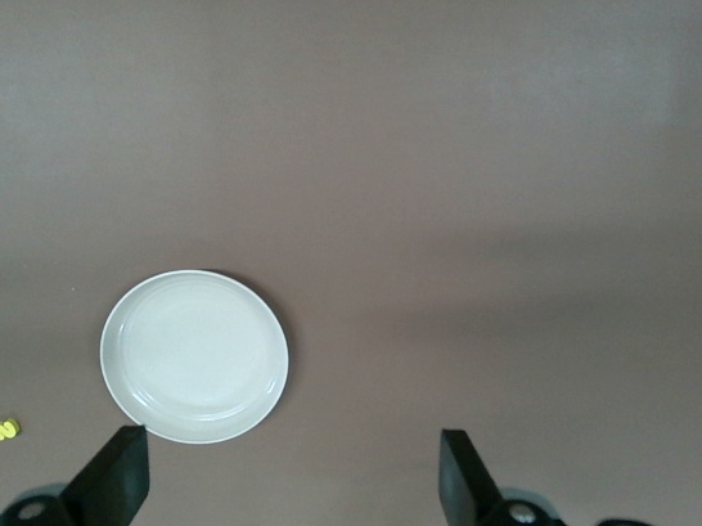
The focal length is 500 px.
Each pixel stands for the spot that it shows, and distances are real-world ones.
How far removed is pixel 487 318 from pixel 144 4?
0.480 m

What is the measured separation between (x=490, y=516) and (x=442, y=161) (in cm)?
45.0

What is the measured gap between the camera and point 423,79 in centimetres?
50.2

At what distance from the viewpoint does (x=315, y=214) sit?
1.719 ft

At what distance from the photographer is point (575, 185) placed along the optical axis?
539 millimetres

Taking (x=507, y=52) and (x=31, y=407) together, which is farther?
(x=31, y=407)

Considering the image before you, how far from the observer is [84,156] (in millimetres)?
492

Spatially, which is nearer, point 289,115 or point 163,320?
point 289,115

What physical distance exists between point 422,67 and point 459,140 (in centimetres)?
8.3

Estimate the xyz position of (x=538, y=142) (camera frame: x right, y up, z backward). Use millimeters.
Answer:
(195, 127, -525)

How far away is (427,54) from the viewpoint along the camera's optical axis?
497 mm

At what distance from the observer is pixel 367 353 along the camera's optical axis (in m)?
0.563

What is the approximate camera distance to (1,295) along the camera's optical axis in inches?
20.37

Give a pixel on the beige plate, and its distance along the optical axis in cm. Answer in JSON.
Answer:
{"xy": [194, 356], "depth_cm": 54.5}

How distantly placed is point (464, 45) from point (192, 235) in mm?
340

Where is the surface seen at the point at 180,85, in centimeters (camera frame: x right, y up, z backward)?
(-16.9, 17.7, -48.5)

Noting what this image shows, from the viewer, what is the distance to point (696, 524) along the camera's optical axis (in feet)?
2.121

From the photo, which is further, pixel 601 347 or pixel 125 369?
pixel 601 347
